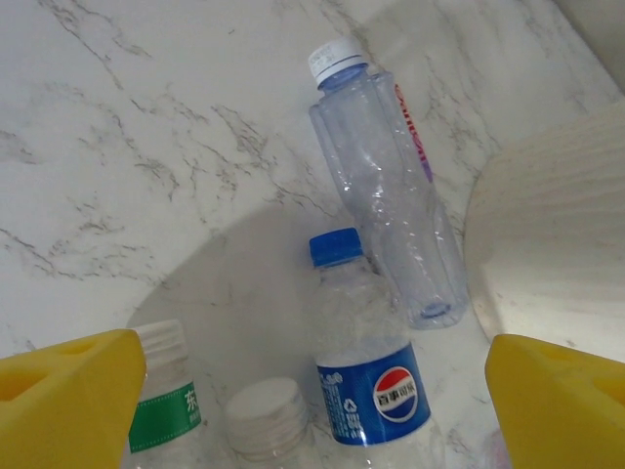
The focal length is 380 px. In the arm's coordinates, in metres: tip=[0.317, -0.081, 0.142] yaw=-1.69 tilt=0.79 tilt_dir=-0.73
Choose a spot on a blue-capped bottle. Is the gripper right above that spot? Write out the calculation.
Blue-capped bottle: at (363, 361)
Where the gripper would land: (196, 309)
Error right in the image ≈ 0.074 m
Error up in the image ≈ -0.025 m
Image right, in the arm's axes = (cos(yaw), sin(yaw)) = (cos(-1.69), sin(-1.69)) = (-0.119, -0.993)
Image up, in the arm's axes = (-sin(yaw), cos(yaw)) = (0.993, -0.119)
Move = error right × image right + error up × image up = 0.074 × (-0.119, -0.993) + (-0.025) × (0.993, -0.119) = (-0.034, -0.071) m
Goal = tip + move = (0.317, -0.081) + (-0.034, -0.071) = (0.283, -0.152) m
Distance to move = √((-0.034)² + (-0.071)²) = 0.079 m
Lined up (within 0.02 m)? 0.079 ≥ 0.02, so no
